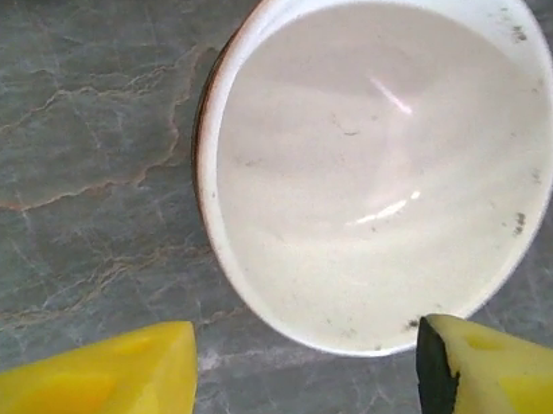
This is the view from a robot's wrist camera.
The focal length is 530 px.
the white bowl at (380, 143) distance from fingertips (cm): 10.5
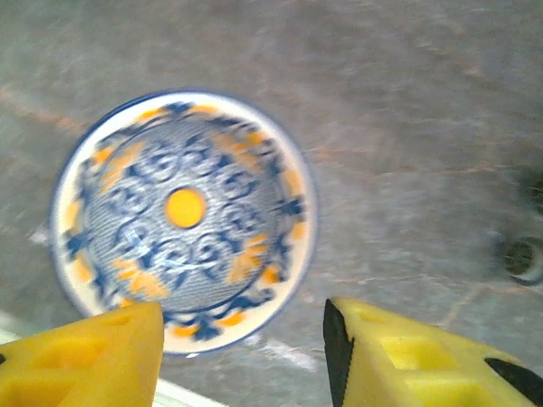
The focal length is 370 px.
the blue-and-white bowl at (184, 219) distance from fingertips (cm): 12.4
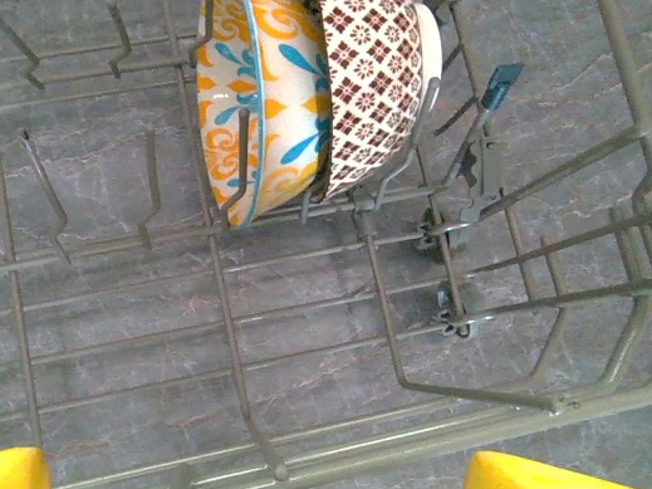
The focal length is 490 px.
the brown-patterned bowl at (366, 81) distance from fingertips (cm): 15.7
